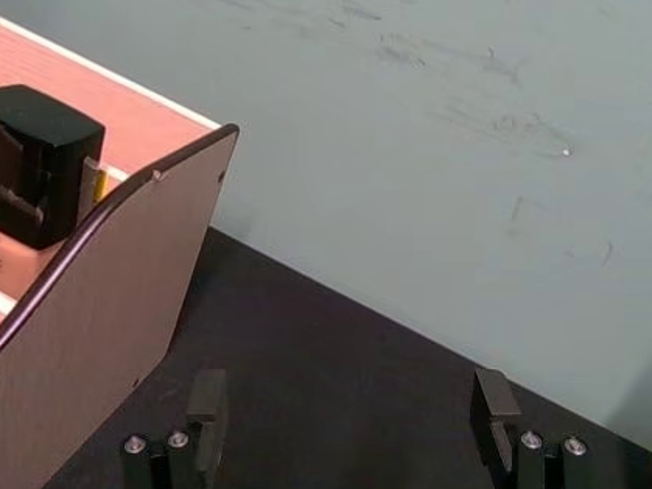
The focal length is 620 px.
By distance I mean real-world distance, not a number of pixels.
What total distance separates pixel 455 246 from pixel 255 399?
170 mm

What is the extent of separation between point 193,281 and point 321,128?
5.13 inches

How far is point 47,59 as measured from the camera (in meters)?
0.27

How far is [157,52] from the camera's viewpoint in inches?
16.55

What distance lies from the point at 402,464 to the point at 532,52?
242mm

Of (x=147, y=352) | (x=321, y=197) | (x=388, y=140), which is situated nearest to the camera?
(x=147, y=352)

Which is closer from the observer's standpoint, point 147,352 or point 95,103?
point 95,103

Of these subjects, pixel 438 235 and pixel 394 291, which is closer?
pixel 438 235

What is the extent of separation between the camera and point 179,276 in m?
0.28

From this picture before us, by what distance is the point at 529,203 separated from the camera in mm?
388

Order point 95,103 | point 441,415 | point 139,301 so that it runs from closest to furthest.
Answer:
point 139,301, point 95,103, point 441,415

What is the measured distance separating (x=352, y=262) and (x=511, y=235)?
11.2cm

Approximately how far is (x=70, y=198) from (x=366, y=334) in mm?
248

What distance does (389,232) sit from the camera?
1.392 feet

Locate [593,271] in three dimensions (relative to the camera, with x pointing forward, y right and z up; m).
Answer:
(0.393, 0.171, -0.017)

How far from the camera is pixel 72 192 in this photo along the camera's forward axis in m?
0.20

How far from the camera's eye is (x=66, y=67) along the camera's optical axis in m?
0.27

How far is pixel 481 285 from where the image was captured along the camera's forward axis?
16.55 inches

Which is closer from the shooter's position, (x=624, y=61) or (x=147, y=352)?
(x=147, y=352)

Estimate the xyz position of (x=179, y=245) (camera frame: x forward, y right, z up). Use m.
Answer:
(0.263, -0.063, 0.000)

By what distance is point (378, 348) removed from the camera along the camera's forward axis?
1.319 feet

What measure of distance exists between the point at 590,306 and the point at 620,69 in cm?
15.3

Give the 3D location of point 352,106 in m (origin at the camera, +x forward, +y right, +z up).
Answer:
(0.396, 0.017, 0.090)
